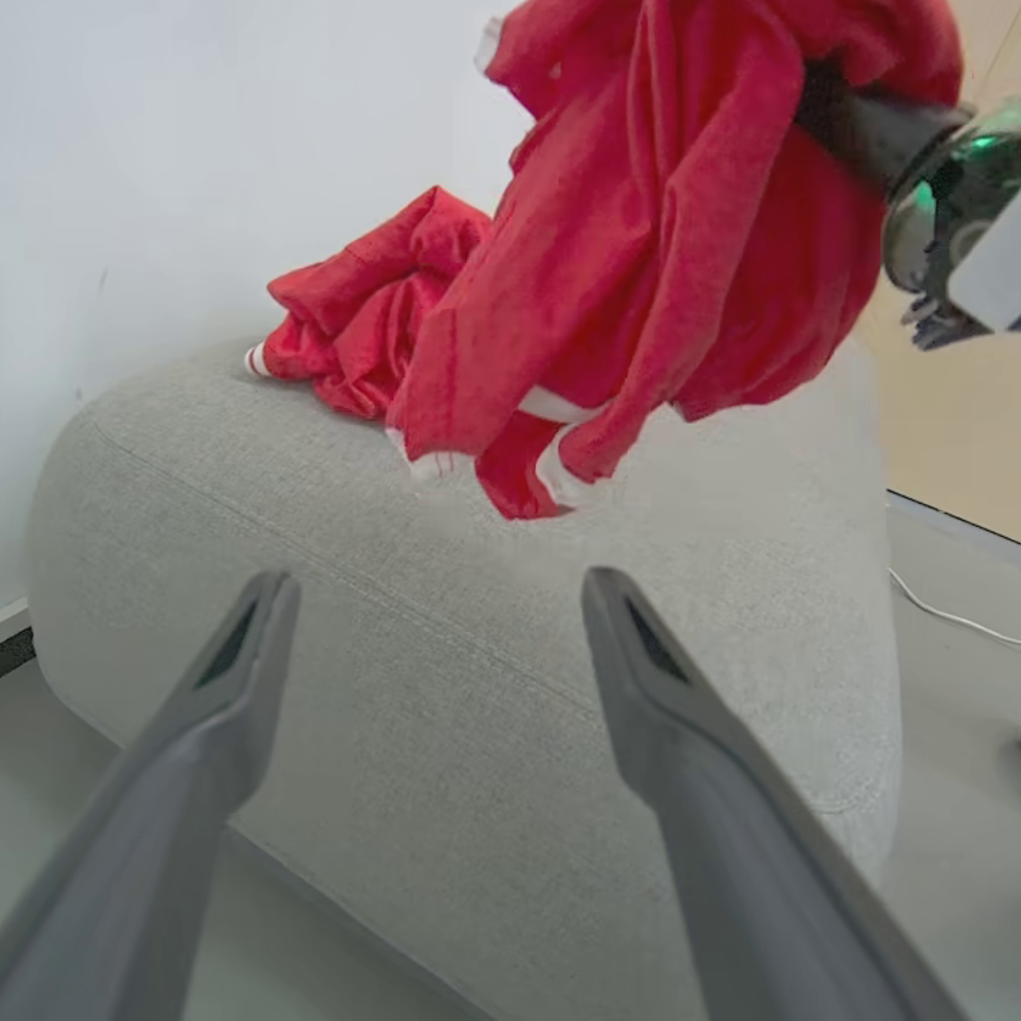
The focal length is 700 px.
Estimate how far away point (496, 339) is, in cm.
24.1
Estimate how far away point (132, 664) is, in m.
0.446
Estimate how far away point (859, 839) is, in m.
0.327
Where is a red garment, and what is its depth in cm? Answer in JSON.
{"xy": [667, 283], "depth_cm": 20.0}
